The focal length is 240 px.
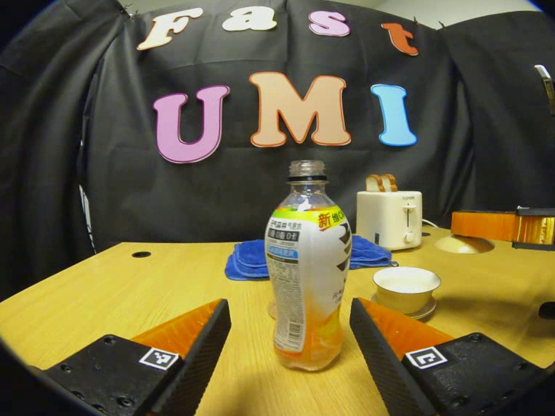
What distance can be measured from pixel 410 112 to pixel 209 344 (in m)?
1.024

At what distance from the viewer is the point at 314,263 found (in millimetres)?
134

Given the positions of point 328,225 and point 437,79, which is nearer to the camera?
point 328,225

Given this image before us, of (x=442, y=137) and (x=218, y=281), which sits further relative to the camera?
(x=442, y=137)

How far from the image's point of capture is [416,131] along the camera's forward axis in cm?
77.6

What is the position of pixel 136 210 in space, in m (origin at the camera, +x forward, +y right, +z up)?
(0.687, -0.481, -0.014)

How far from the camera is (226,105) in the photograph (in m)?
0.700

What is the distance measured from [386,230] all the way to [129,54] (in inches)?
45.84

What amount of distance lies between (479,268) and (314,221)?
1.439 feet

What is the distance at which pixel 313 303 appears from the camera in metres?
0.139

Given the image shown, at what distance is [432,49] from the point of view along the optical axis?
2.189 feet

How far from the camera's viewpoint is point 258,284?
37.8cm

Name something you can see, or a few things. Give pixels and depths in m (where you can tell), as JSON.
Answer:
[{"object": "white toaster", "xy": [389, 218], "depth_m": 0.505}, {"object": "coaster", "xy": [272, 309]}, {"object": "wooden table", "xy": [168, 285], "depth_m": 0.358}, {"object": "water bottle", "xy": [306, 266]}, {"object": "teacup lid", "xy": [463, 245]}, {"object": "folded blue towel", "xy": [248, 259], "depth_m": 0.452}]

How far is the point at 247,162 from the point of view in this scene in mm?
738

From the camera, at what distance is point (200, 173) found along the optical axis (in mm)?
722

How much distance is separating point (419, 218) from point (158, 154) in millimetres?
811

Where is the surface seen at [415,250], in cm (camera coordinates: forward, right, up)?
(49.7, 34.0, -12.4)

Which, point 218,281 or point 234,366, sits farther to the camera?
point 218,281
